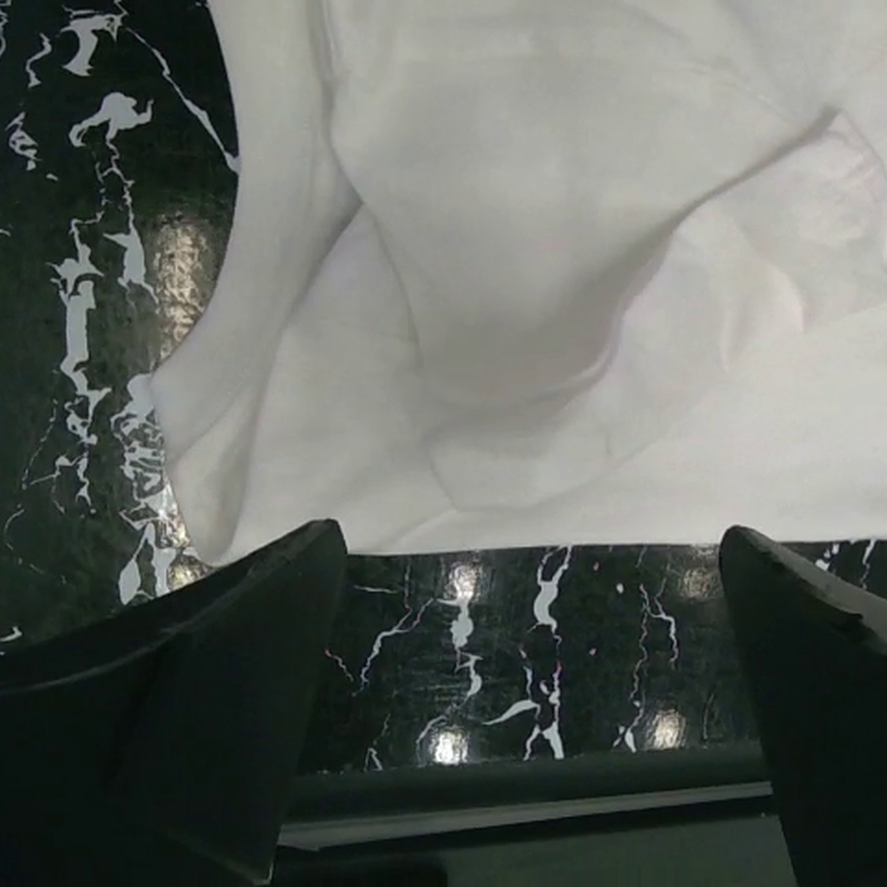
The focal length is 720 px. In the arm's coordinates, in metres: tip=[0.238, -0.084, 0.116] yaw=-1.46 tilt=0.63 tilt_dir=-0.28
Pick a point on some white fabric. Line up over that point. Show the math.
White fabric: pixel (584, 268)
Where the gripper would land: (450, 417)
Error right in the picture ≈ 0.047 m
Error up in the picture ≈ 0.050 m
Picture right, in the arm's axes = (cos(yaw), sin(yaw)) = (cos(-1.46), sin(-1.46)) = (0.111, -0.994)
Picture up, in the arm's axes = (-sin(yaw), cos(yaw)) = (0.994, 0.111)
Move = error right · picture right + error up · picture up = 0.047 · (0.111, -0.994) + 0.050 · (0.994, 0.111) = (0.055, -0.041) m
Goal = tip + move = (0.238, -0.084) + (0.055, -0.041) = (0.293, -0.125) m
Length of the move = √(0.055² + (-0.041)²) = 0.069 m
Lined up already (within 0.02 m)? 0.069 ≥ 0.02, so no
